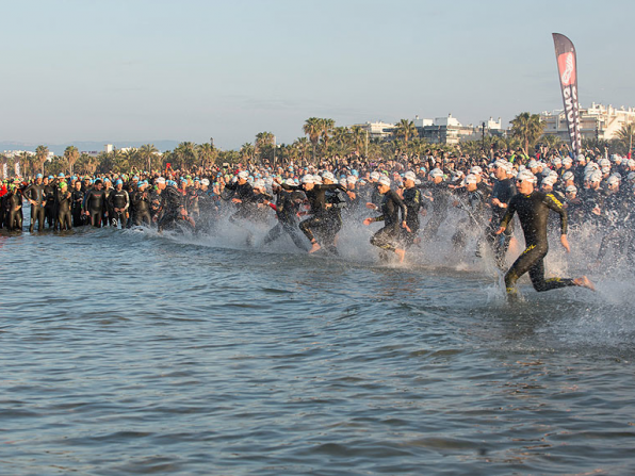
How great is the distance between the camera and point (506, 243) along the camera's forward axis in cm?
1274

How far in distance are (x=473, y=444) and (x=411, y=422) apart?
602mm

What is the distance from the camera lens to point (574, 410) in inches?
235

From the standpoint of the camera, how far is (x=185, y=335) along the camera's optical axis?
9.18m

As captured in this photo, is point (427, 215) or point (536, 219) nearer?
point (536, 219)

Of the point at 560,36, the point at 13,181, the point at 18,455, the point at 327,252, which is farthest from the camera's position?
the point at 13,181

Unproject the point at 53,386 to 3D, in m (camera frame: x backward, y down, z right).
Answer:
(-6.88, 1.28, -2.27)

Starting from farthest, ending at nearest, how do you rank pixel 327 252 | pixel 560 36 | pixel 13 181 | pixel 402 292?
1. pixel 13 181
2. pixel 560 36
3. pixel 327 252
4. pixel 402 292

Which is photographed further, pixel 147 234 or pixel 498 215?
pixel 147 234

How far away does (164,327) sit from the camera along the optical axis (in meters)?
9.69

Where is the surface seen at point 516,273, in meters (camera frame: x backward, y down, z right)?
(-10.19, 0.45, 2.53)

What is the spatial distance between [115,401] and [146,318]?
3.92 meters

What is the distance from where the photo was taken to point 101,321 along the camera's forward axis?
10078mm

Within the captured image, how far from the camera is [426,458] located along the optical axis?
16.7 ft

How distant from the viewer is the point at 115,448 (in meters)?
5.32

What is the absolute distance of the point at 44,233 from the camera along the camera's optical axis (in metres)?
26.4

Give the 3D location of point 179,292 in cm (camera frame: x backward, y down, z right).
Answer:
(-1284, 87, -222)

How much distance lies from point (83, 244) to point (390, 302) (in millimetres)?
13670

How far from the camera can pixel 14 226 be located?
1064 inches

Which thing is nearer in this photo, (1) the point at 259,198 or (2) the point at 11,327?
(2) the point at 11,327

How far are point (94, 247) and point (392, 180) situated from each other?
30.1 feet

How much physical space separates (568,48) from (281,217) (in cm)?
1027

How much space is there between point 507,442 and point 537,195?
17.6ft
